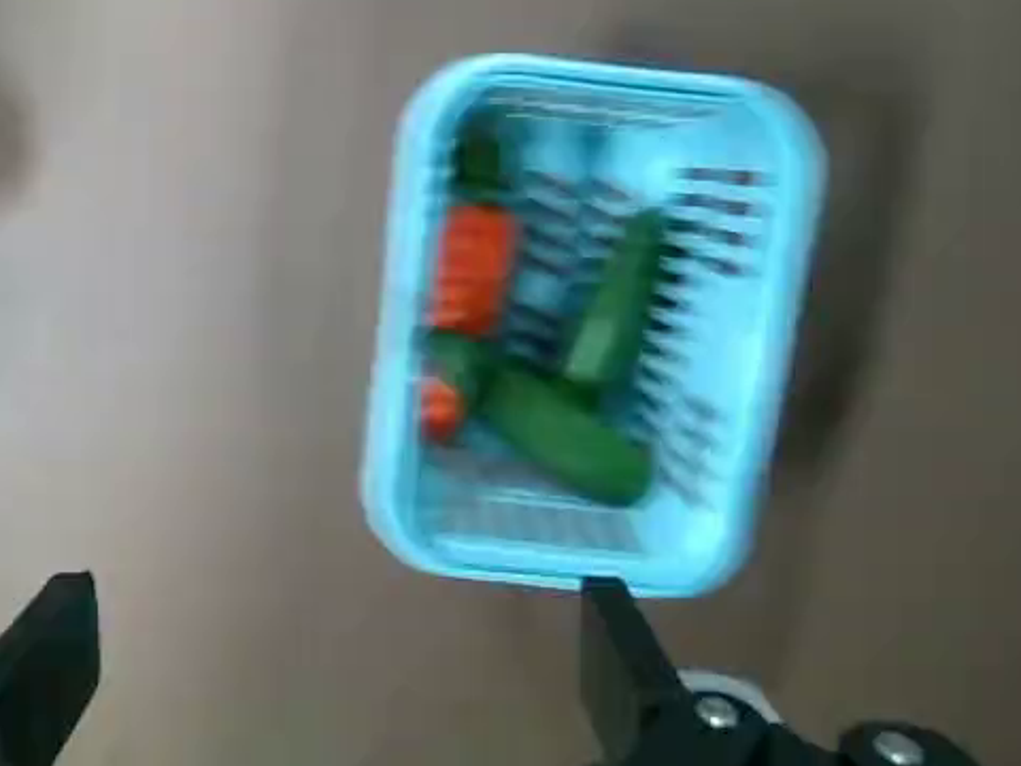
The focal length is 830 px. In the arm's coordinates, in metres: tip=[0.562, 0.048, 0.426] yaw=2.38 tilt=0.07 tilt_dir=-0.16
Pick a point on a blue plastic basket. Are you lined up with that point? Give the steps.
Blue plastic basket: at (709, 505)
Where the gripper would land: (404, 320)
Gap right in the image ≈ 0.166 m
Gap up in the image ≈ -0.106 m
Image right, in the arm's axes = (cos(yaw), sin(yaw)) = (cos(2.38), sin(2.38)) = (-0.724, 0.690)
Image up, in the arm's axes = (-sin(yaw), cos(yaw)) = (-0.690, -0.724)
Move = gap right * image right + gap up * image up = 0.166 * (-0.724, 0.690) + (-0.106) * (-0.690, -0.724) = (-0.047, 0.191) m
Target = tip + move = (0.562, 0.048) + (-0.047, 0.191) = (0.515, 0.239) m
Distance to move = sqrt((-0.047)^2 + 0.191^2) = 0.197 m
Lined up (within 0.02 m)? 0.197 >= 0.02, so no
